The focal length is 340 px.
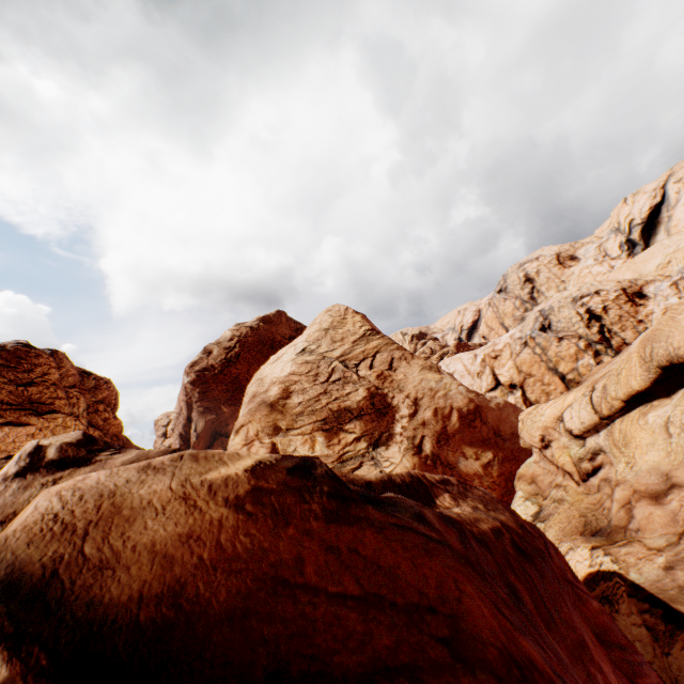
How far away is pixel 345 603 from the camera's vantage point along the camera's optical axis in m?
3.80

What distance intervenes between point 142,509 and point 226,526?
103cm

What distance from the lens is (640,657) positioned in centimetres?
791

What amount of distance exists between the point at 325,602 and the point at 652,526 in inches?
594

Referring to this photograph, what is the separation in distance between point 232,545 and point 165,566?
2.24 ft

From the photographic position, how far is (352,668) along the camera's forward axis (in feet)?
11.2

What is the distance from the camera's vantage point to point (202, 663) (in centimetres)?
313

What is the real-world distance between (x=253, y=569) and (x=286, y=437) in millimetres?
27554

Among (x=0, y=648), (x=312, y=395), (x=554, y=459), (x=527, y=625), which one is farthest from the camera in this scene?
(x=312, y=395)

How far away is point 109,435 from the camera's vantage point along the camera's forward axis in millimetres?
30516

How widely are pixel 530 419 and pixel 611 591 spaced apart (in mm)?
10287

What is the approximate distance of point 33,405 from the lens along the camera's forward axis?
23953mm

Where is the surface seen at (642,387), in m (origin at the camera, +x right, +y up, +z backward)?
(12.06, -1.82, -13.71)

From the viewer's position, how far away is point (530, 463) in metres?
22.5

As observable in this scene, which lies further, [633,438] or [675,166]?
[675,166]

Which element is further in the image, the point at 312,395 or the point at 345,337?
the point at 345,337

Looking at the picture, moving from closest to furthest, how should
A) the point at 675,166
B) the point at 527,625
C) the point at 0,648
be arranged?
the point at 0,648 → the point at 527,625 → the point at 675,166

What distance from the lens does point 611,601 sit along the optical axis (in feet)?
38.7

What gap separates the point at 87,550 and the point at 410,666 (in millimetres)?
3686

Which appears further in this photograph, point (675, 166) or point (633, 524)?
point (675, 166)

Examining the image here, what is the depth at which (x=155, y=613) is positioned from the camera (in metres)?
3.30

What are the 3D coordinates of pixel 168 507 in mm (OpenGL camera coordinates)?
(-2091, -1988, -4117)

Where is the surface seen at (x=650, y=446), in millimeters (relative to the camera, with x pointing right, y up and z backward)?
(12037, -4068, -13352)
